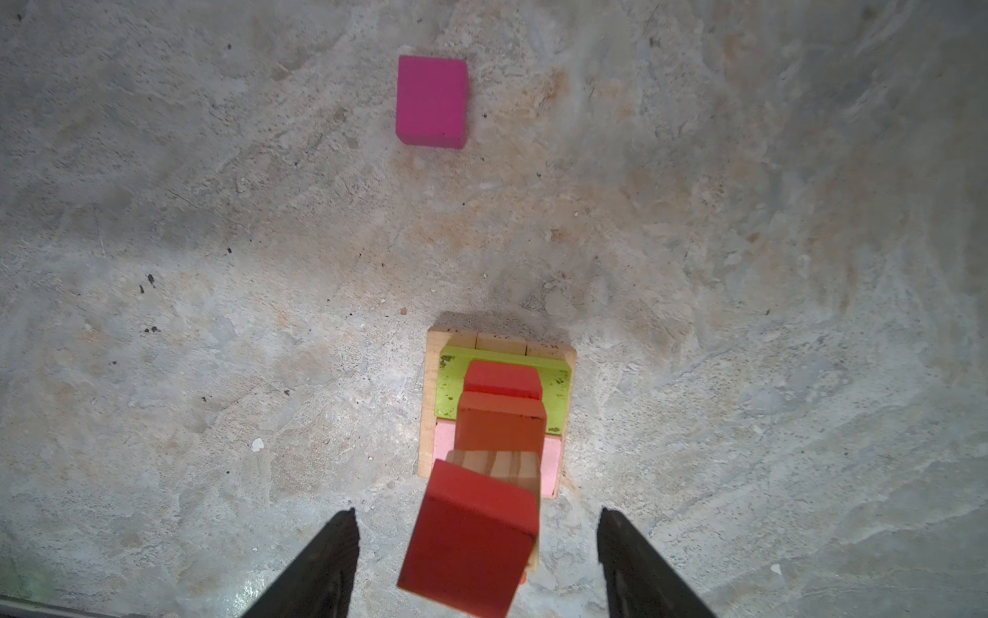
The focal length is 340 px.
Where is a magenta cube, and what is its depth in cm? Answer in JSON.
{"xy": [434, 82], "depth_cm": 15.2}
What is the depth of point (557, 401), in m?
0.157
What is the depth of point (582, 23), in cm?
15.7
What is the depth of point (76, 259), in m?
0.193
